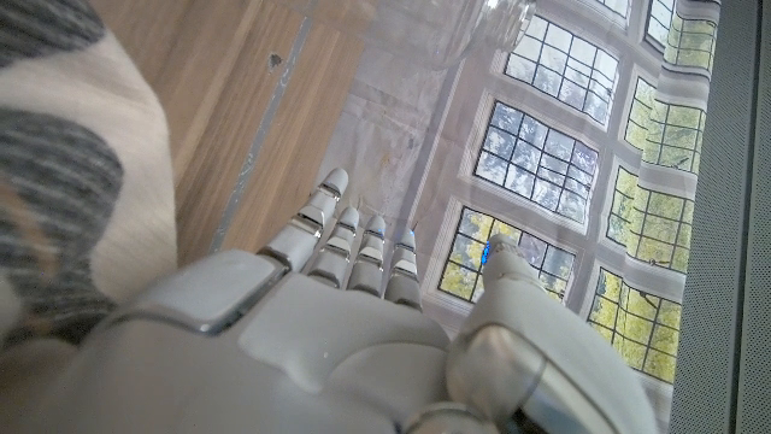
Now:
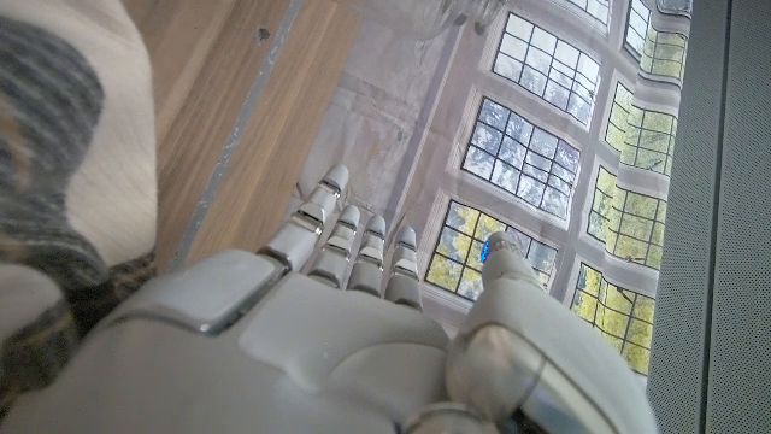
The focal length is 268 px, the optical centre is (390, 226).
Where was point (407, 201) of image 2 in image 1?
[420, 210]
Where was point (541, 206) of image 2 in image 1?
[558, 211]
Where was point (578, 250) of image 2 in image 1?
[597, 254]
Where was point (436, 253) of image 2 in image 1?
[450, 261]
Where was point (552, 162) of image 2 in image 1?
[568, 164]
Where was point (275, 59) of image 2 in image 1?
[286, 82]
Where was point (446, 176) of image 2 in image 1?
[458, 183]
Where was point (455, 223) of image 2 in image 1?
[469, 230]
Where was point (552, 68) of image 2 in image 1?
[567, 66]
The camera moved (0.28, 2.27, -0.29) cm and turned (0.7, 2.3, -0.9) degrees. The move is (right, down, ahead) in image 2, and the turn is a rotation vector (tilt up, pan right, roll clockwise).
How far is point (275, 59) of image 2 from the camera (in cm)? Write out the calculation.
Match in image 1: (286, 82)
Lens distortion: small, but non-square pixels can throw off triangulation
Depth ~ 27.3 cm
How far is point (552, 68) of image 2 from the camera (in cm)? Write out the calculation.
Match in image 1: (567, 66)
Lens distortion: small, but non-square pixels can throw off triangulation
Depth ~ 63.8 cm
